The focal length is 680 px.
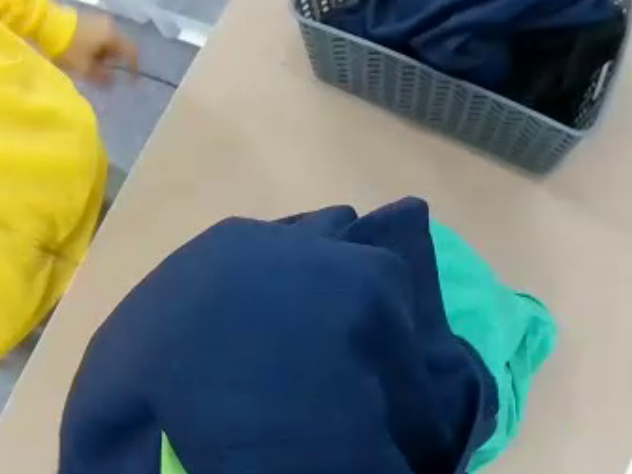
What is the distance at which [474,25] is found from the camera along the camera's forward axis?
20.91 inches

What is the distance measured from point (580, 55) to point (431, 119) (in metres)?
0.17

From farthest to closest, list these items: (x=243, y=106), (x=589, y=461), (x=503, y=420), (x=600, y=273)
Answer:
(x=243, y=106), (x=600, y=273), (x=589, y=461), (x=503, y=420)

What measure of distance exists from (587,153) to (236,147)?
37.5cm

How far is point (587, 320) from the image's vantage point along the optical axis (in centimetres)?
64.2

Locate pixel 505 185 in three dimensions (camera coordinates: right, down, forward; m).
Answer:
(0.195, -0.053, 0.681)

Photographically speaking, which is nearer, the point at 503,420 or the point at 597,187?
the point at 503,420

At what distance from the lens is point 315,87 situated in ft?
2.37

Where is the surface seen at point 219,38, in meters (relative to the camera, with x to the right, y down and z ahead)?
(-0.106, -0.225, 0.745)

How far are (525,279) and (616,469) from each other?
0.694ft

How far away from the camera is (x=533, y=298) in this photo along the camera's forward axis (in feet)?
2.00

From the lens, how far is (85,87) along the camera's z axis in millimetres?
1745

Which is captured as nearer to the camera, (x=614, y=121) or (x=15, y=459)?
(x=15, y=459)

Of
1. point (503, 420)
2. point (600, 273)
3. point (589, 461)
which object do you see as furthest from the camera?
point (600, 273)

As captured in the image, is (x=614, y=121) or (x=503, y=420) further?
(x=614, y=121)

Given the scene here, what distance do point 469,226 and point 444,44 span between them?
0.20 meters

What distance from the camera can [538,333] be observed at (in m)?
0.59

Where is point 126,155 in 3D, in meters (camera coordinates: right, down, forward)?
(-0.480, -0.211, 1.686)

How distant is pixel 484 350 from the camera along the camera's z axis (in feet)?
1.74

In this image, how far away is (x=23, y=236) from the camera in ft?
2.26

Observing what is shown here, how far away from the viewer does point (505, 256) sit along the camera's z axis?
0.66m

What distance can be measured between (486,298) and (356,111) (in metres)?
0.26

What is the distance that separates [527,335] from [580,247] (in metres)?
0.13
